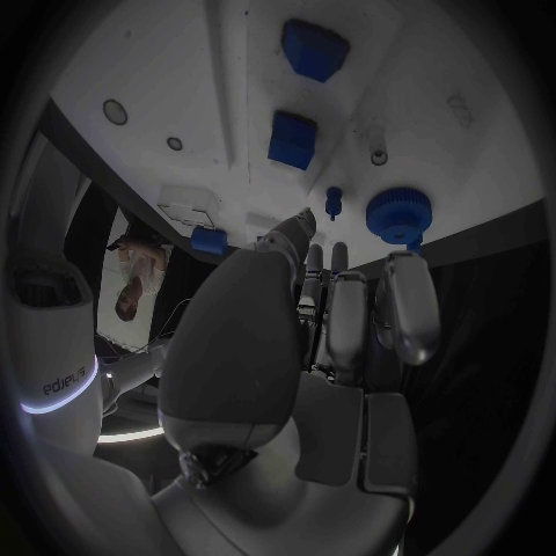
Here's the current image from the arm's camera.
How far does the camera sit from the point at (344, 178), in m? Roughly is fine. About 0.11 m from the camera.
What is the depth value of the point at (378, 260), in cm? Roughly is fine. Roughly 24 cm.
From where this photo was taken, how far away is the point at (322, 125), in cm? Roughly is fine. The point at (322, 125) sits about 6 cm away.
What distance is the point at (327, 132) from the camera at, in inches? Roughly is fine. Close to 3 in.
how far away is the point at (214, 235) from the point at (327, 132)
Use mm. About 222 mm apart.
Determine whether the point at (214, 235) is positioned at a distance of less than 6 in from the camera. No.
